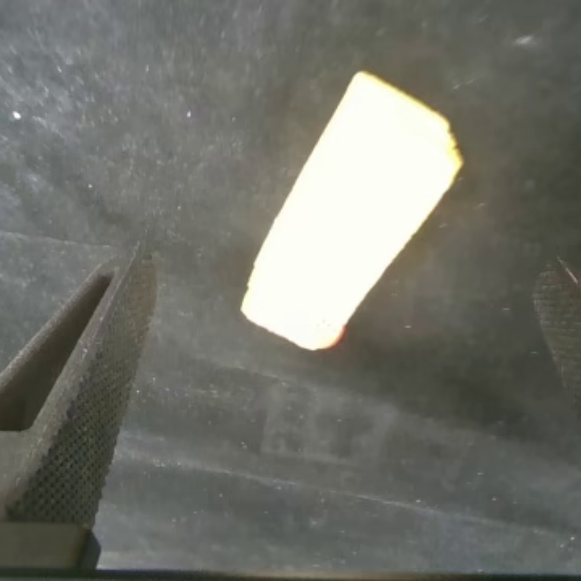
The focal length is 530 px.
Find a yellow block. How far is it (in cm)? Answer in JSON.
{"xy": [383, 163], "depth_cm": 11.6}
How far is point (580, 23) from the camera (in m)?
0.123
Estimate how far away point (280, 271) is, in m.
0.134
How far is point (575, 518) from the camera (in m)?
0.223
